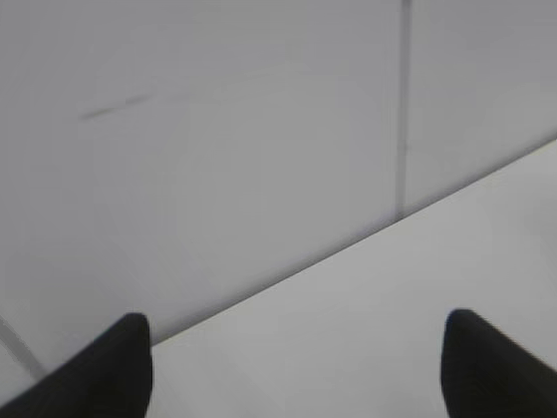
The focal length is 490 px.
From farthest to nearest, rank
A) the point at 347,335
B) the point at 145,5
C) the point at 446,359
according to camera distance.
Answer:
the point at 347,335 > the point at 145,5 > the point at 446,359

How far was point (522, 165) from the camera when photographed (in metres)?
0.621

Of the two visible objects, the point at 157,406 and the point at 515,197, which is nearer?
the point at 157,406

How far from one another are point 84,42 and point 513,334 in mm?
409

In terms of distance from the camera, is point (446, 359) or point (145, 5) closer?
point (446, 359)

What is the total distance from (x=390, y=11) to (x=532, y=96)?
10.99 inches

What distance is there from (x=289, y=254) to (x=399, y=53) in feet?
0.723

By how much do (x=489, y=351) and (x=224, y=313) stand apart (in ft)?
1.307

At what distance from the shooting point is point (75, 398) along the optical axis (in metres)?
0.084

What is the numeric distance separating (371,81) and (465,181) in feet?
0.787

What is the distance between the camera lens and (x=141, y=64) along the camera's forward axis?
0.327m

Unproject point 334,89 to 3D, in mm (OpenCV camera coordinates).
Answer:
(49, -105, 428)

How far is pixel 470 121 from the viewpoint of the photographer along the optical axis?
55.5cm

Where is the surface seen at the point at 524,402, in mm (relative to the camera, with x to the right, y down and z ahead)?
(41, 32, 82)

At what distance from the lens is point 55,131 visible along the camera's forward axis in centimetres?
31.6

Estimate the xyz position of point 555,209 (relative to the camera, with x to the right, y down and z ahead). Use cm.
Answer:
(31.2, 0.0, 55.2)

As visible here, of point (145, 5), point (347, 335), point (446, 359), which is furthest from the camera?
point (347, 335)

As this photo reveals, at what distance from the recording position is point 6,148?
0.305m

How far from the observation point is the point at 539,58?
1.838 ft

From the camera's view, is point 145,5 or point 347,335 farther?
point 347,335

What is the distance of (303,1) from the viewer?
369mm

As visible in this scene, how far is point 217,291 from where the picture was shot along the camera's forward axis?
47.3 cm

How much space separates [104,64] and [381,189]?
0.320 meters
